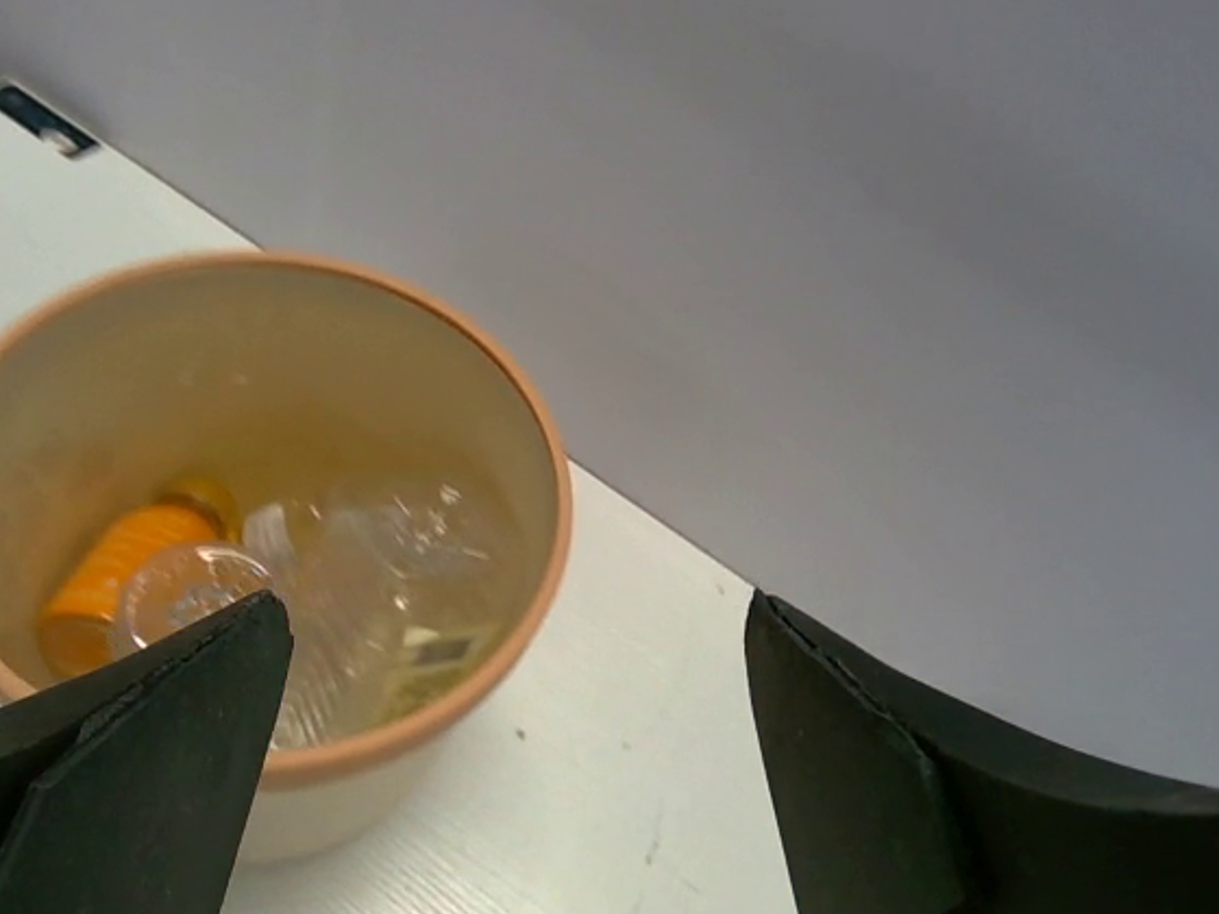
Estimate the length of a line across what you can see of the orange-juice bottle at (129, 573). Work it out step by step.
Physical span ≈ 12.7 cm
Edge pixels: (44, 657), (221, 483)
Span in pixels = √((221 - 44)² + (657 - 483)²) = 248 px
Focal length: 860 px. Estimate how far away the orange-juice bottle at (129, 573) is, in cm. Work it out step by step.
Depth = focal length × physical span / span in pixels = 860 × 12.7 / 248 = 44.0 cm
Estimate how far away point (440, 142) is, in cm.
56.7
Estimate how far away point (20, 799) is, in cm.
7.5
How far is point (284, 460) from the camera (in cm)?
47.9
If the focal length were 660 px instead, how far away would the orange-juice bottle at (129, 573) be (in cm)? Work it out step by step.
Depth = focal length × physical span / span in pixels = 660 × 12.7 / 248 = 33.8 cm
